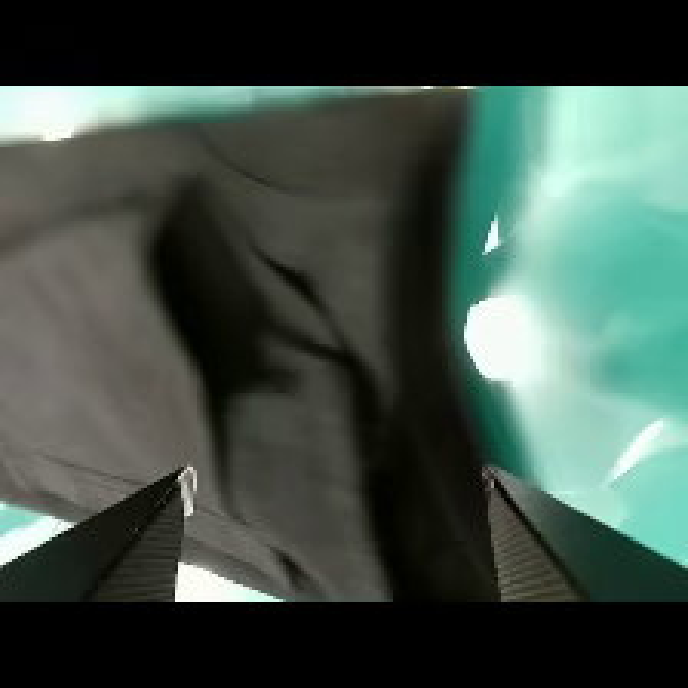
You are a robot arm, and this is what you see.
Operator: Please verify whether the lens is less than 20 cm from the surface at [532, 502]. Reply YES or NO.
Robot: YES
